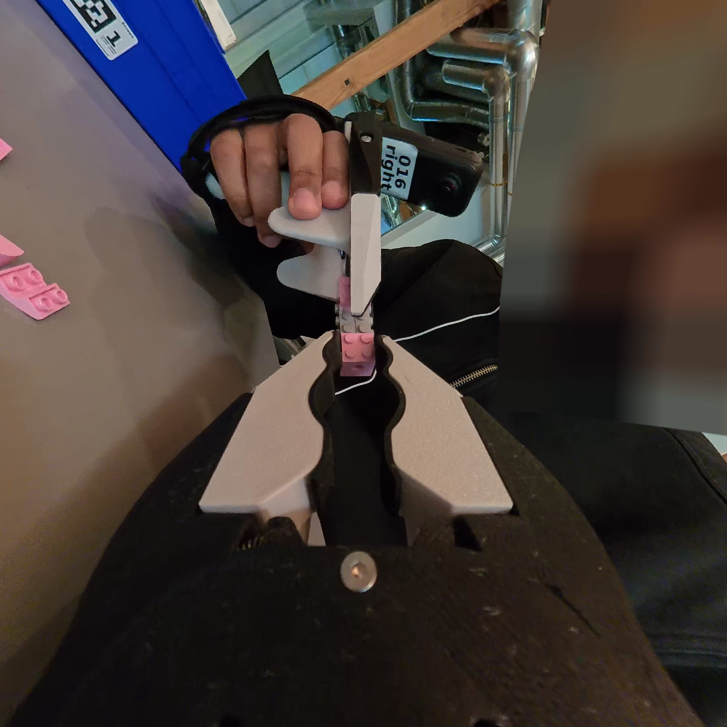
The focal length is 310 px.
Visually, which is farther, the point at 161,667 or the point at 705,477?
the point at 705,477

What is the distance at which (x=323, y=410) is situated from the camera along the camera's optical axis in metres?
0.101

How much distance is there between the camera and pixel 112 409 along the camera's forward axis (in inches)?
4.33

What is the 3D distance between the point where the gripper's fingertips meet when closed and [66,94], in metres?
0.252

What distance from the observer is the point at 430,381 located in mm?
101

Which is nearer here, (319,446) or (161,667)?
(161,667)

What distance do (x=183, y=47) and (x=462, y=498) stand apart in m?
0.399

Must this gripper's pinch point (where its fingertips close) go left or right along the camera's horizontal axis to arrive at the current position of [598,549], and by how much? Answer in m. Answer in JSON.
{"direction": "right", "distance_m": 0.044}

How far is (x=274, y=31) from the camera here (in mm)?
4851

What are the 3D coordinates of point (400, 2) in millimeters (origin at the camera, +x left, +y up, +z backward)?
(-346, 3419, -2891)

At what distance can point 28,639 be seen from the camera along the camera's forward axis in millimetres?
64

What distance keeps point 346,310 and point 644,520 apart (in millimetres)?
254

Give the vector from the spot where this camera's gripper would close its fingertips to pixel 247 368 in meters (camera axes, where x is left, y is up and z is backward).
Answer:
(0.088, -0.018, -0.081)

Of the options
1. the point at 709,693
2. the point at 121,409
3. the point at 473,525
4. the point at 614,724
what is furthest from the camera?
the point at 709,693

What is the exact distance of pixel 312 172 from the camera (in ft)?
0.556

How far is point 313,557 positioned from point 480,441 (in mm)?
49

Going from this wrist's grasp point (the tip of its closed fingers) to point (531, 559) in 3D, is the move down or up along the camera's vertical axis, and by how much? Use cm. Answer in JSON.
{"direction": "down", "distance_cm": 5.0}

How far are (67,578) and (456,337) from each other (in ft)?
0.998

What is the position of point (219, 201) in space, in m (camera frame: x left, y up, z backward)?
(0.111, 0.124, -0.234)

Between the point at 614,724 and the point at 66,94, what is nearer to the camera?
the point at 614,724

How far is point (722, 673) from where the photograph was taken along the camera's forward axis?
18.0cm

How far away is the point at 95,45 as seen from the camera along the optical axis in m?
0.250

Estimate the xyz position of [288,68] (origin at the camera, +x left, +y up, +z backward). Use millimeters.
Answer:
(1210, 4744, -4908)

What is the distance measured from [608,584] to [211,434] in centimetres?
8.9

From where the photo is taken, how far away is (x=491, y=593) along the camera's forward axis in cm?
4.8

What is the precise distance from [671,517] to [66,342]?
1.164 feet

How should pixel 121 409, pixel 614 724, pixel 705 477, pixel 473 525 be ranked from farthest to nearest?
pixel 705 477 > pixel 121 409 > pixel 473 525 > pixel 614 724
